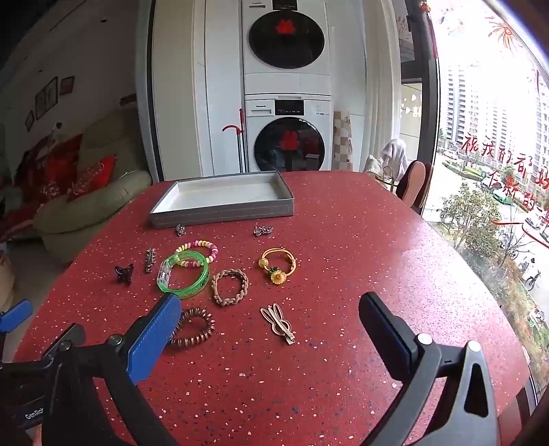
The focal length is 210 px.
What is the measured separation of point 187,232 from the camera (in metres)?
0.380

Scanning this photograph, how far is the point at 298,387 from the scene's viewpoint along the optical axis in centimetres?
15.0

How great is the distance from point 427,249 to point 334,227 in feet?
0.609

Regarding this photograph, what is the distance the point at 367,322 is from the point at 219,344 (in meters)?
0.157

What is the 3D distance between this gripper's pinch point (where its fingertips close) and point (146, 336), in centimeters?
8.0

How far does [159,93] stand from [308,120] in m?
0.988

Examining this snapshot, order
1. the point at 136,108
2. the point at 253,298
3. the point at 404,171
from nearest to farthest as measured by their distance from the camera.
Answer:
1. the point at 253,298
2. the point at 404,171
3. the point at 136,108

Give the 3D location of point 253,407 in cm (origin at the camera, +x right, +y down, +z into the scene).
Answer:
(-1.3, 14.7, 13.5)

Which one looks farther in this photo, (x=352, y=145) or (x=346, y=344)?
(x=352, y=145)

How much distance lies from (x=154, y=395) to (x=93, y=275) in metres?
0.262

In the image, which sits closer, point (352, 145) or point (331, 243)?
point (331, 243)

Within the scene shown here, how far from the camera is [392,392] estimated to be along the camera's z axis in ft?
0.420

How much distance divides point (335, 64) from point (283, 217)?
5.070ft

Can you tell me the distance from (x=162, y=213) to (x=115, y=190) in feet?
2.695

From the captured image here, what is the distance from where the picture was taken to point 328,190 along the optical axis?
0.532 metres

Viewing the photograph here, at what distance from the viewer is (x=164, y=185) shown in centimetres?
65.6

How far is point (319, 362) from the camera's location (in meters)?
0.171

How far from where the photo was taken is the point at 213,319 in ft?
0.670

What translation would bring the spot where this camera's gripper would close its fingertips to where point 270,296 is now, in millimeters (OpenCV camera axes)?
(1, 38, 118)

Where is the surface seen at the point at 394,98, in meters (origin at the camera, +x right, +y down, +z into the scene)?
(0.738, -0.803, 0.886)

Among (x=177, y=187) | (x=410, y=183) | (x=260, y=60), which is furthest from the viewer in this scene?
(x=260, y=60)

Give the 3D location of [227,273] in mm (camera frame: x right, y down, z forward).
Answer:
(-56, 52, 279)

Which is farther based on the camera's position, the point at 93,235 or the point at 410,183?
the point at 93,235

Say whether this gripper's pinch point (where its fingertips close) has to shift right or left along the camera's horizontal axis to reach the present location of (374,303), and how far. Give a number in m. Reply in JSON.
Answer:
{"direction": "right", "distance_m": 0.050}

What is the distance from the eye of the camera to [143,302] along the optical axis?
0.234 metres

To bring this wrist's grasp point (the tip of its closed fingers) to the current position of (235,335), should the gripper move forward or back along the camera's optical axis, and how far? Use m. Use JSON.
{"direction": "forward", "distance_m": 0.073}

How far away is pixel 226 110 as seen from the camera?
1261 mm
